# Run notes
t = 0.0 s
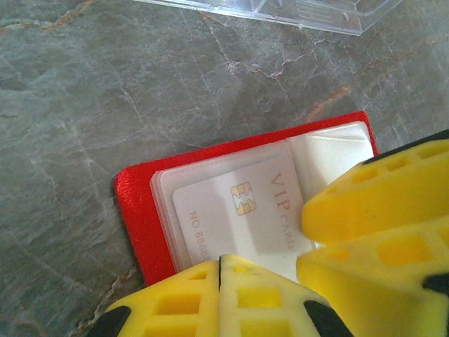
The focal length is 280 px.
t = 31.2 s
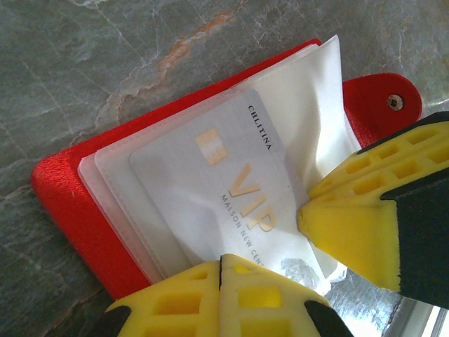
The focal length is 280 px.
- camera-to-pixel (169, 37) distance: 10.6 cm
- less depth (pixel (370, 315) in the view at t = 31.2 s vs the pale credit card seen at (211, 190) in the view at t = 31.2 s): The pale credit card seen at (211, 190) in the view at t = 31.2 s
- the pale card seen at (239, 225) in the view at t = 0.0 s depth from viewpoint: 10.3 cm
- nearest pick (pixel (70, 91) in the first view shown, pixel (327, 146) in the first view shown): Pixel (70, 91) in the first view shown
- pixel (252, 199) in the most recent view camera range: 10.2 cm
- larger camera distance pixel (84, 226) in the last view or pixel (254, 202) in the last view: Pixel (254, 202) in the last view
